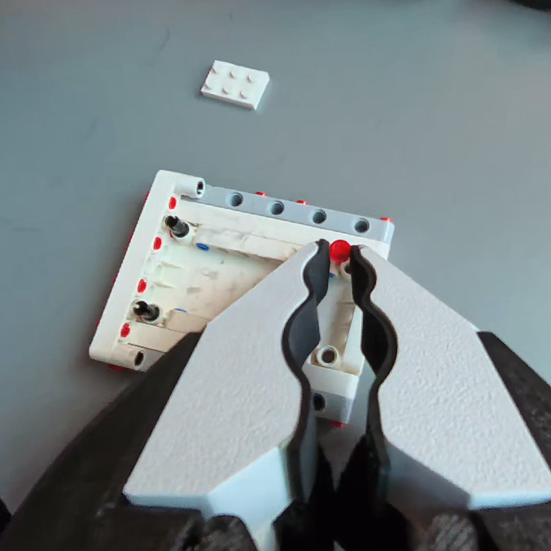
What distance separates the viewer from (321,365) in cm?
14.6

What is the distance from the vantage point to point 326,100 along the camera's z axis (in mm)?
183

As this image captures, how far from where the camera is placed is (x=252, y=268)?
0.163 m

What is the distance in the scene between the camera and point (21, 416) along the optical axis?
0.170 metres

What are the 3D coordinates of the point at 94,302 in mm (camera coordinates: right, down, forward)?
(-65, 11, 178)

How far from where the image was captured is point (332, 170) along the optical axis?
0.568 feet

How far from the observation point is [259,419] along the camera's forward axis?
76 millimetres

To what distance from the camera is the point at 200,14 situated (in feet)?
0.686

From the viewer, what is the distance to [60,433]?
165 millimetres

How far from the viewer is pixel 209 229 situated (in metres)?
0.167

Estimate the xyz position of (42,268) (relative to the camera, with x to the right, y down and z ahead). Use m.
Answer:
(-0.087, -0.002, 0.187)

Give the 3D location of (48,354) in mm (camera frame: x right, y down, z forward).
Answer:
(-80, 30, 175)
